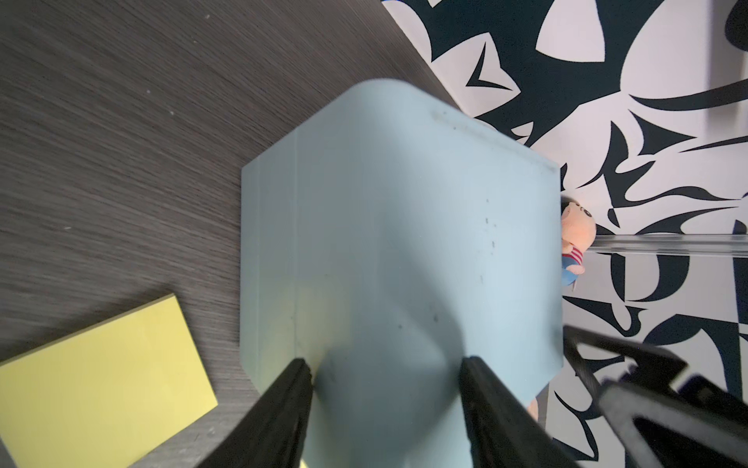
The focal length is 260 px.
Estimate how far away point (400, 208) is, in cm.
7.3
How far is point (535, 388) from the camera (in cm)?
13.1
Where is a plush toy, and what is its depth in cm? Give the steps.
Location: (577, 221)
Opposite edges: (578, 204), (579, 274)
Size in the image = √((579 - 578)² + (274 - 204)²) = 70 px
Actual size ≈ 13.9 cm
Distance from the camera = focal length × actual size / size in the image = 260 × 13.9 / 70 = 51.6 cm
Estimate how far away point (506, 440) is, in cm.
6.4
